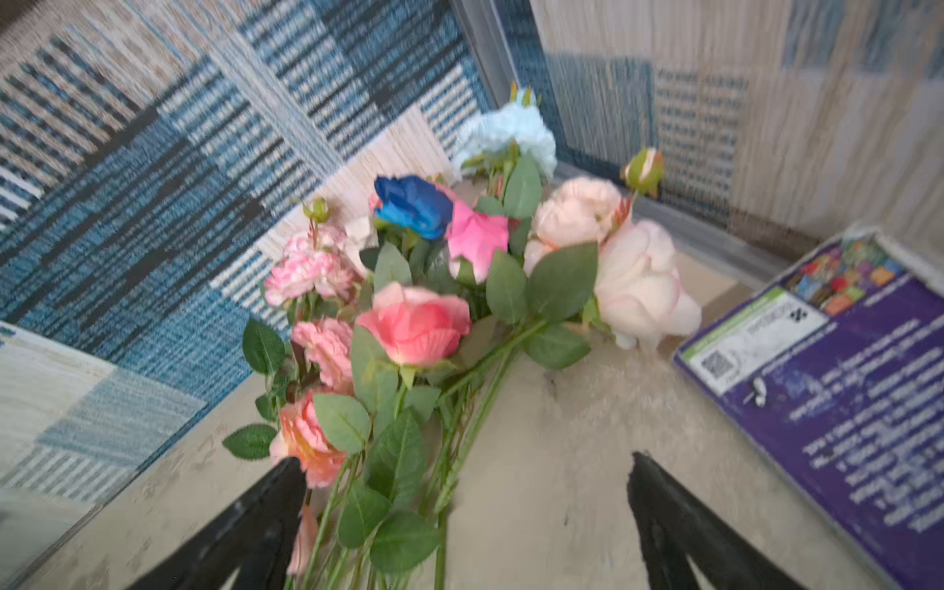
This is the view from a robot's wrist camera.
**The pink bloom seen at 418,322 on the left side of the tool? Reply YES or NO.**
YES

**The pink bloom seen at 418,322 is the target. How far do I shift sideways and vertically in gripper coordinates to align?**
Left by 29 millimetres and down by 27 millimetres

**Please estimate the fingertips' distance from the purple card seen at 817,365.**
~198 millimetres

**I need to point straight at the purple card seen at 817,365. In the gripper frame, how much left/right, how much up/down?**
Right by 183 millimetres and down by 21 millimetres

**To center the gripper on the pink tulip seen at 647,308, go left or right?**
Right

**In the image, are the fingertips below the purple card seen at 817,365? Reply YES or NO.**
YES

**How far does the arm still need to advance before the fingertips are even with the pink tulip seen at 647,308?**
~112 millimetres

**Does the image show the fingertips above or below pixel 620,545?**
Above

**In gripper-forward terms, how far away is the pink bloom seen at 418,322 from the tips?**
~124 millimetres

